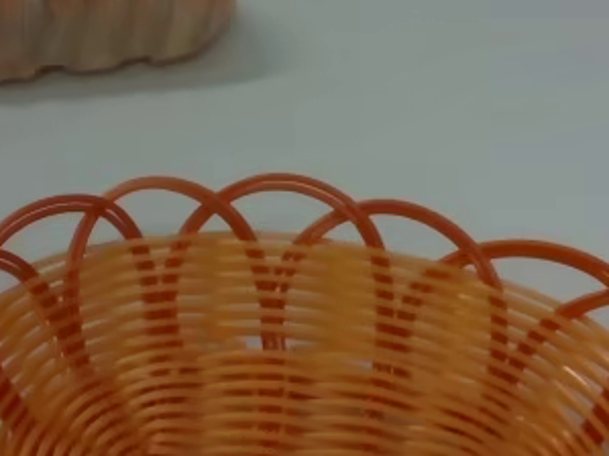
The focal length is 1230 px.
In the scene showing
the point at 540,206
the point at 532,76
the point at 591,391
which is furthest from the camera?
the point at 532,76

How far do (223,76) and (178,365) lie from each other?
0.17m

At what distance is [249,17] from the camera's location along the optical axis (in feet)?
1.54

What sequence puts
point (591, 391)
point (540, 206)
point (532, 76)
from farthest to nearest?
point (532, 76)
point (540, 206)
point (591, 391)

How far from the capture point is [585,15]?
1.577ft

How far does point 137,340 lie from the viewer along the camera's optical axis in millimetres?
289

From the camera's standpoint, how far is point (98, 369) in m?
0.28

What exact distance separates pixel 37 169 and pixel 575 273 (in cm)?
16.6

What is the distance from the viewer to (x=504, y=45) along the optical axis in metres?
0.46

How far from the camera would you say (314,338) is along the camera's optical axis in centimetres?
29.5

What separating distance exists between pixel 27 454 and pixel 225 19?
0.21 metres

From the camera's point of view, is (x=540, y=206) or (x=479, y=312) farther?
(x=540, y=206)

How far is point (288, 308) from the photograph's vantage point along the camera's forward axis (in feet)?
0.97

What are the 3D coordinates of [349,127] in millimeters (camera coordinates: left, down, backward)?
(-15, -34, -410)

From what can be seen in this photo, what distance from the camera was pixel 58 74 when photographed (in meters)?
0.43

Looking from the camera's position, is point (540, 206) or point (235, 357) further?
point (540, 206)

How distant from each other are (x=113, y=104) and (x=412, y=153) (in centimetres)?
10.3

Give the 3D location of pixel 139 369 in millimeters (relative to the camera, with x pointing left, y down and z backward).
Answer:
(38, 33, -286)

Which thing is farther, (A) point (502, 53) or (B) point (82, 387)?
(A) point (502, 53)

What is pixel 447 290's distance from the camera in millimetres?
295

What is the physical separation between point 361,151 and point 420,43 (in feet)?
0.25

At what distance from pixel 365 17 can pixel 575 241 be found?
14.7cm

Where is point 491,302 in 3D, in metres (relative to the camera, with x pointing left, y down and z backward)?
(-0.044, 0.017, -0.293)
